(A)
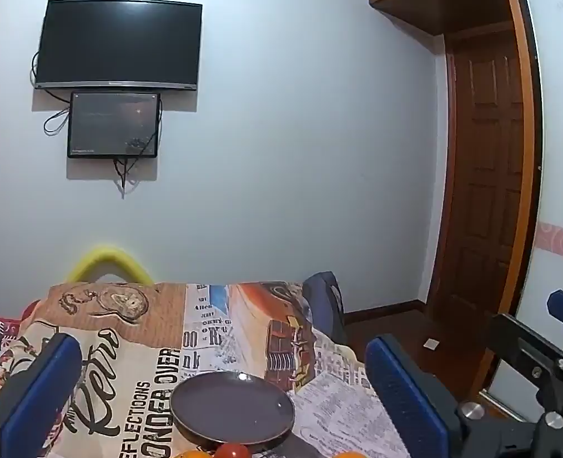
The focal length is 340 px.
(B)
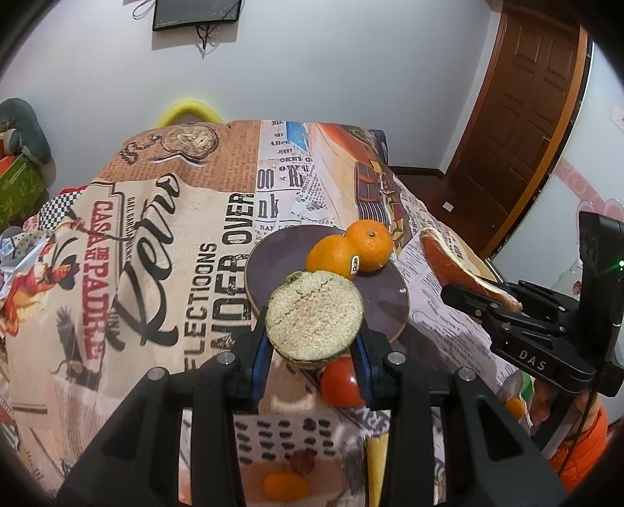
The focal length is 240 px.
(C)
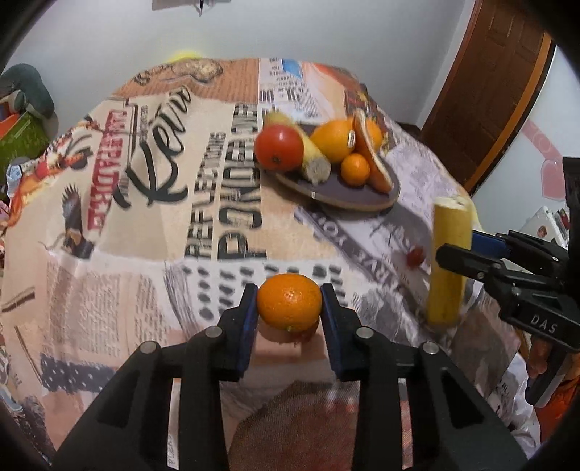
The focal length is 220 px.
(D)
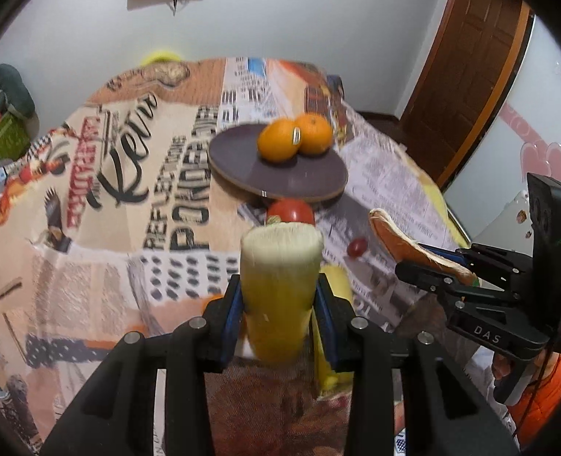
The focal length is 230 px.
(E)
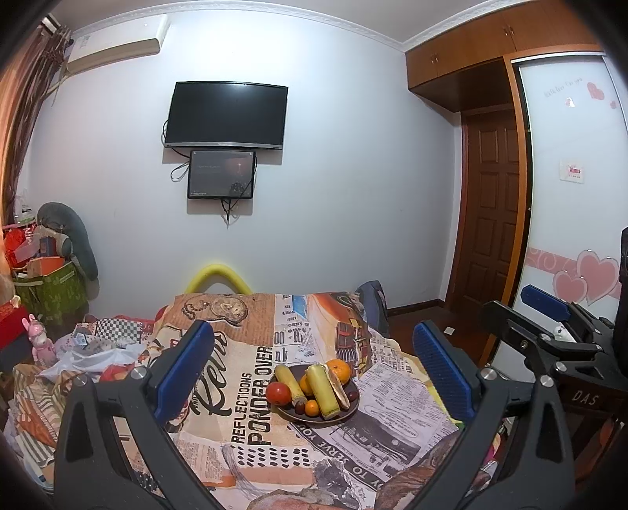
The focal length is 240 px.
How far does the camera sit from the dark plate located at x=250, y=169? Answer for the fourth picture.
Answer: 1 ft
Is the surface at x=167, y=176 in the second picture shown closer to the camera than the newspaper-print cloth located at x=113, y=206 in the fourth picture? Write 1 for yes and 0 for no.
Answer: 0
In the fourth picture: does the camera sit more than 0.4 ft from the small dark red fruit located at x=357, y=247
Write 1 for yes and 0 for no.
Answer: 1
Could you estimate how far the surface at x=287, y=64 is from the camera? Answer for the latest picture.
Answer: 4 ft
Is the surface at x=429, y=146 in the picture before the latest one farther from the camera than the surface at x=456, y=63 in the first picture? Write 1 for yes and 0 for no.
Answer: 0
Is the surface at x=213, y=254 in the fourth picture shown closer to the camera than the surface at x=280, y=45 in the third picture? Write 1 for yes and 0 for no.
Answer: 1
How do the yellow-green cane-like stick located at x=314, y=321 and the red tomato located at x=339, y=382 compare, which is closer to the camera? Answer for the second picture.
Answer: the yellow-green cane-like stick
